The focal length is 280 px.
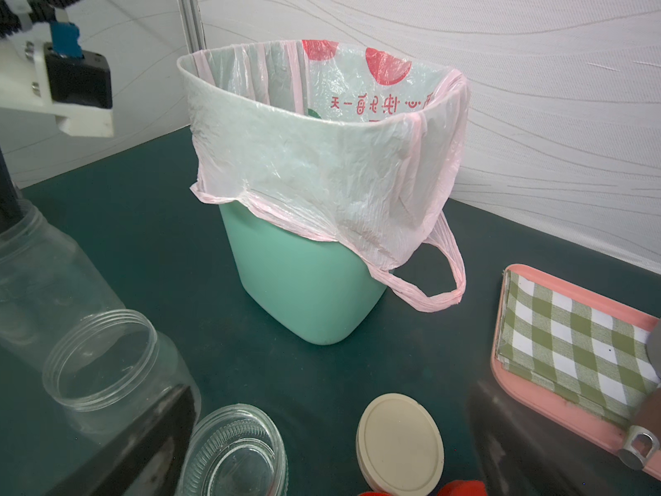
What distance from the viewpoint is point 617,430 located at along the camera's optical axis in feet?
0.994

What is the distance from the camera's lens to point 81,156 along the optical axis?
60.9 centimetres

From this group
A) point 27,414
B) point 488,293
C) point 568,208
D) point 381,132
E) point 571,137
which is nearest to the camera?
point 381,132

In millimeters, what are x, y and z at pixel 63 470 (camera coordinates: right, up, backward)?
(-235, -181, -245)

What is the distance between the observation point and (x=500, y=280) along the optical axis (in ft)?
1.501

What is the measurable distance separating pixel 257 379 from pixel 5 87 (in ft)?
0.961

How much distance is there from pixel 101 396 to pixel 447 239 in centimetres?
33.2

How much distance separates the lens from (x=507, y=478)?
82 millimetres

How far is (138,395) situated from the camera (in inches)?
7.95

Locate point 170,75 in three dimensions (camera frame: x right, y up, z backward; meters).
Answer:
(-0.414, 0.414, -0.701)

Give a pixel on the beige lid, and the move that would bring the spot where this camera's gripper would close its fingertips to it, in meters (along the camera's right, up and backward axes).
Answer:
(399, 442), offset (0.066, -0.125, -0.174)

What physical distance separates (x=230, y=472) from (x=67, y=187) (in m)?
0.583

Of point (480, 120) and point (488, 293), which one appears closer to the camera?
point (488, 293)

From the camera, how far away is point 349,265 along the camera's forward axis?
25.3 cm

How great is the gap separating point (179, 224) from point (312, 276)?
1.125 feet

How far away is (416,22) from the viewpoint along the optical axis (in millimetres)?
490

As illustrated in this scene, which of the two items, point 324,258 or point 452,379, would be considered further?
point 452,379

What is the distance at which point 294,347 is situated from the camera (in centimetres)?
34.5
